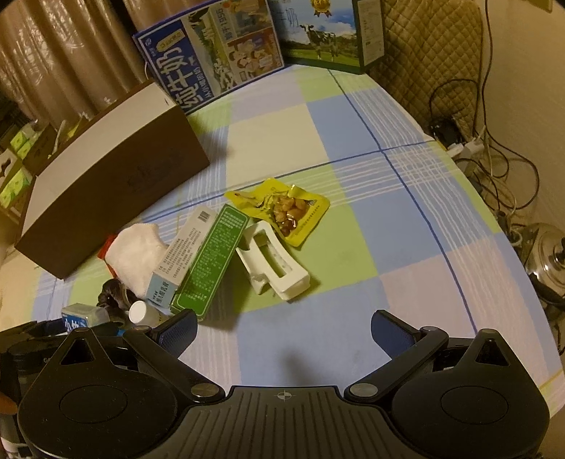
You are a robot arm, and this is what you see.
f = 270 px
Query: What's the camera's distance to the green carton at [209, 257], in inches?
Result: It's about 9.5in away.
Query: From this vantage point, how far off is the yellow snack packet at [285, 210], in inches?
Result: Around 11.9in.
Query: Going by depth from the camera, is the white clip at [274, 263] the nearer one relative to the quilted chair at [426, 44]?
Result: yes
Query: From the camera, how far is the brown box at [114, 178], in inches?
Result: Looks like 12.8in.
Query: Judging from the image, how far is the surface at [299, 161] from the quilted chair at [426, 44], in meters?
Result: It comes to 0.591m.
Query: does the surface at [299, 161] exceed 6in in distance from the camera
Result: yes
